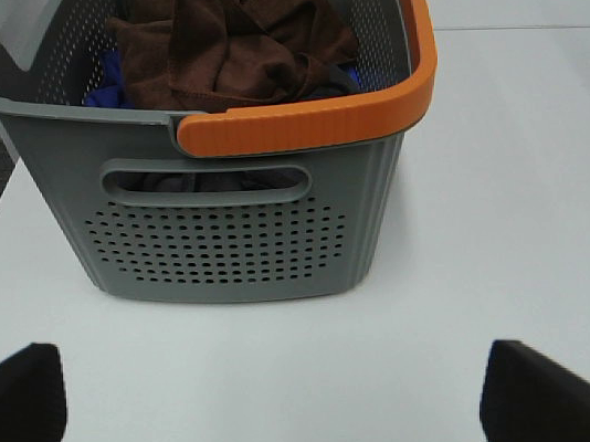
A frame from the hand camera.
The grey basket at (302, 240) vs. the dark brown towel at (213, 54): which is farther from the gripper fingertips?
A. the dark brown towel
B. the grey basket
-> A
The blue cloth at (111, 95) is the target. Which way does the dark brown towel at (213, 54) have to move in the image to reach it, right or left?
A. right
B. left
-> B
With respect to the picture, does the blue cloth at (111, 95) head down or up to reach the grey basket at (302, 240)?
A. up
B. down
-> B
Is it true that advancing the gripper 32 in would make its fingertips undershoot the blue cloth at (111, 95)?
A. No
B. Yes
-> A
